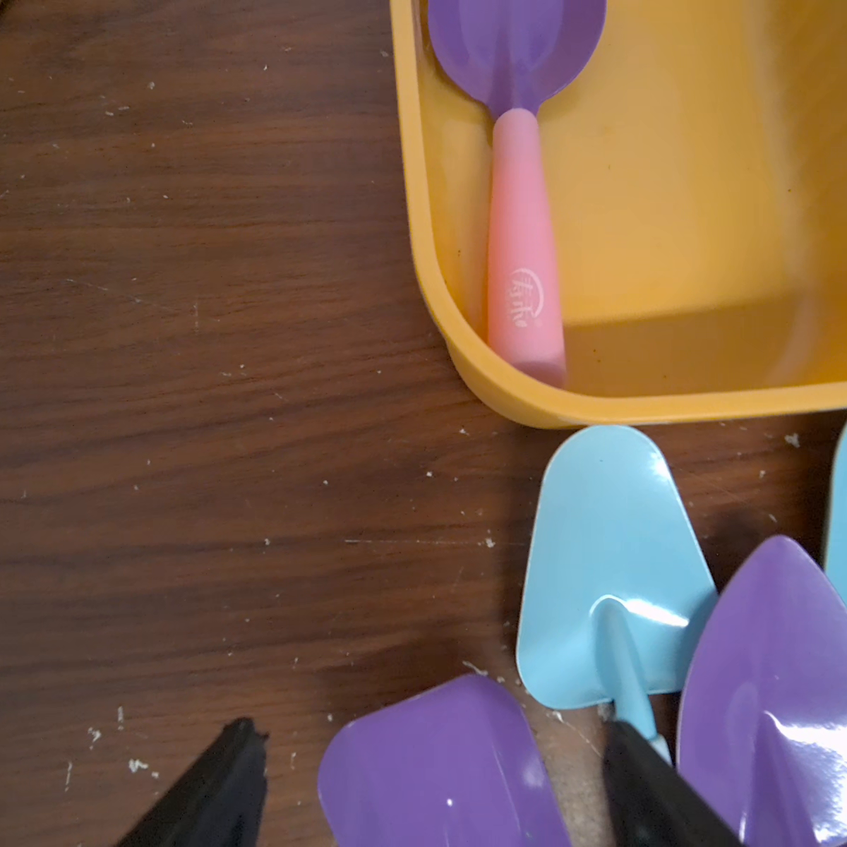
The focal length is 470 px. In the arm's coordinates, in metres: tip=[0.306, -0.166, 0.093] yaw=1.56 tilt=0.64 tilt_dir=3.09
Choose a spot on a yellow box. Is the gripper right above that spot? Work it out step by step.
Yellow box: pixel (701, 400)
Going straight down, the gripper lands at: (418, 627)
Error right in the picture ≈ 0.070 m
Error up in the picture ≈ 0.063 m
Picture right, in the arm's axes = (cos(yaw), sin(yaw)) = (cos(1.56), sin(1.56)) = (0.011, 1.000)
Picture up, in the arm's axes = (-sin(yaw), cos(yaw)) = (-1.000, 0.011)
Move = error right × picture right + error up × picture up = 0.070 × (0.011, 1.000) + 0.063 × (-1.000, 0.011) = (-0.062, 0.071) m
Goal = tip + move = (0.306, -0.166) + (-0.062, 0.071) = (0.244, -0.095) m
Length of the move = √((-0.062)² + 0.071²) = 0.094 m
Lined up (within 0.02 m)? 0.094 ≥ 0.02, so no
